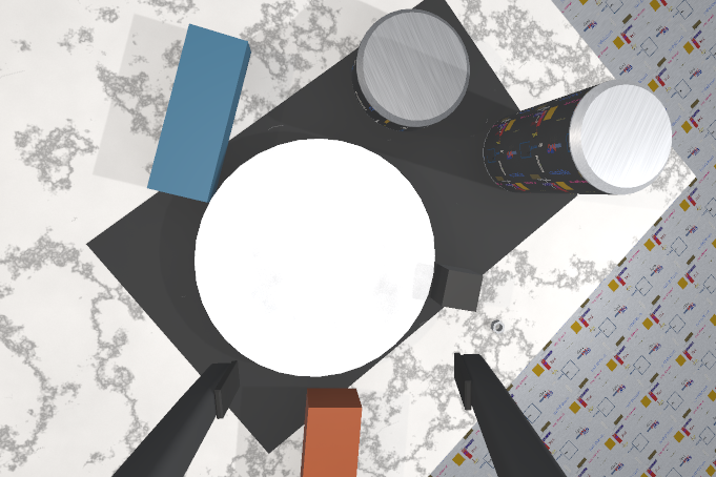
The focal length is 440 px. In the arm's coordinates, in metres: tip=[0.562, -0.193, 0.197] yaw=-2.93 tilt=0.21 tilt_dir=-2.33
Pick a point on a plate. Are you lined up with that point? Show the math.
Plate: pixel (314, 257)
Going straight down, the gripper lands at: (314, 259)
Error right in the picture ~ 0.000 m
Error up in the picture ~ 0.001 m
Picture right, in the arm's axes = (cos(yaw), sin(yaw)) = (cos(-2.93), sin(-2.93)) = (-0.978, -0.210)
Picture up, in the arm's axes = (-sin(yaw), cos(yaw)) = (0.210, -0.978)
Move = error right * picture right + error up * picture up = 0.000 * (-0.978, -0.210) + 0.001 * (0.210, -0.978) = (0.000, -0.001) m
New position = tip + move = (0.562, -0.193) + (0.000, -0.001) = (0.562, -0.194) m
Length of the move = sqrt(0.000**2 + (-0.001)**2) = 0.001 m
Lined up (within 0.02 m)? 0.001 < 0.02, so yes
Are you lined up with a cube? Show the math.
Cube: pixel (456, 288)
Going straight down, the gripper lands at: (314, 259)
Error right in the picture ~ 0.105 m
Error up in the picture ~ -0.026 m
Picture right, in the arm's axes = (cos(yaw), sin(yaw)) = (cos(-2.93), sin(-2.93)) = (-0.978, -0.210)
Picture up, in the arm's axes = (-sin(yaw), cos(yaw)) = (0.210, -0.978)
Move = error right * picture right + error up * picture up = 0.105 * (-0.978, -0.210) + (-0.026) * (0.210, -0.978) = (-0.108, 0.003) m
New position = tip + move = (0.562, -0.193) + (-0.108, 0.003) = (0.454, -0.190) m
Length of the move = sqrt((-0.108)**2 + 0.003**2) = 0.108 m
Lined up (within 0.02 m)? 0.108 >= 0.02, so no
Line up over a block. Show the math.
Block: pixel (331, 437)
Going straight down, the gripper lands at: (314, 259)
Error right in the picture ~ 0.006 m
Error up in the picture ~ -0.125 m
Picture right, in the arm's axes = (cos(yaw), sin(yaw)) = (cos(-2.93), sin(-2.93)) = (-0.978, -0.210)
Picture up, in the arm's axes = (-sin(yaw), cos(yaw)) = (0.210, -0.978)
Move = error right * picture right + error up * picture up = 0.006 * (-0.978, -0.210) + (-0.125) * (0.210, -0.978) = (-0.032, 0.121) m
New position = tip + move = (0.562, -0.193) + (-0.032, 0.121) = (0.530, -0.072) m
Length of the move = sqrt((-0.032)**2 + 0.121**2) = 0.125 m
Already lined up (within 0.02 m)? 0.125 >= 0.02, so no
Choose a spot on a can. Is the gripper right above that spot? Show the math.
Can: pixel (410, 70)
Going straight down, the gripper lands at: (314, 259)
Error right in the picture ~ 0.073 m
Error up in the picture ~ 0.136 m
Picture right, in the arm's axes = (cos(yaw), sin(yaw)) = (cos(-2.93), sin(-2.93)) = (-0.978, -0.210)
Picture up, in the arm's axes = (-sin(yaw), cos(yaw)) = (0.210, -0.978)
Move = error right * picture right + error up * picture up = 0.073 * (-0.978, -0.210) + 0.136 * (0.210, -0.978) = (-0.043, -0.148) m
New position = tip + move = (0.562, -0.193) + (-0.043, -0.148) = (0.519, -0.341) m
Length of the move = sqrt((-0.043)**2 + (-0.148)**2) = 0.154 m
Lined up (within 0.02 m)? 0.154 >= 0.02, so no
